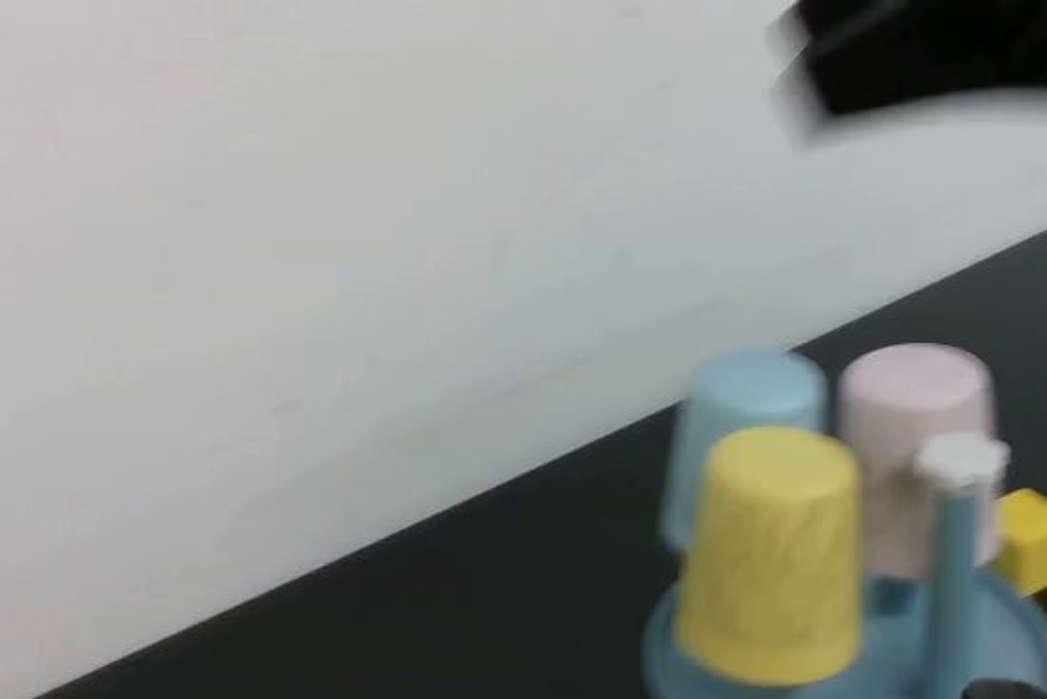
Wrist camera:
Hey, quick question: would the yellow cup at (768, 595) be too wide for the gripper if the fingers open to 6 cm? yes
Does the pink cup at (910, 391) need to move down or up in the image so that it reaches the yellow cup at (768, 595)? down
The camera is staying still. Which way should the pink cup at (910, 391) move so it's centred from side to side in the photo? left
